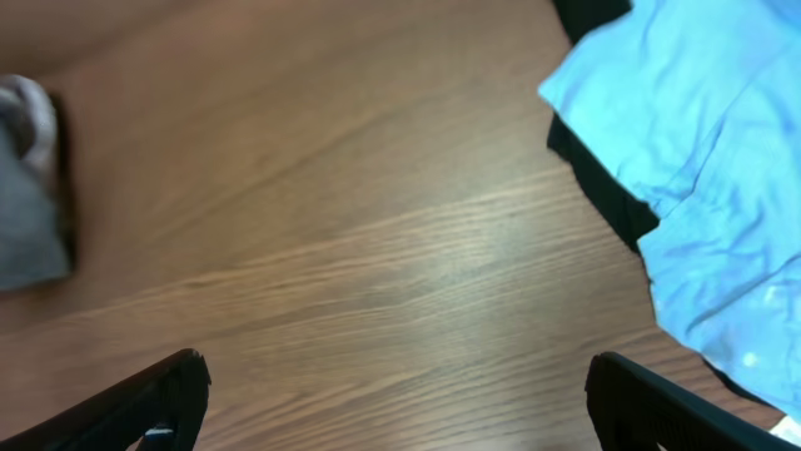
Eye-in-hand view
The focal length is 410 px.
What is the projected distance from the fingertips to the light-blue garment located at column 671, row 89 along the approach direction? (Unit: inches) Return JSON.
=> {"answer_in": 11.7}
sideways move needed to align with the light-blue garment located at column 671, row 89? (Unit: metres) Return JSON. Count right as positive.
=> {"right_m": 0.237}
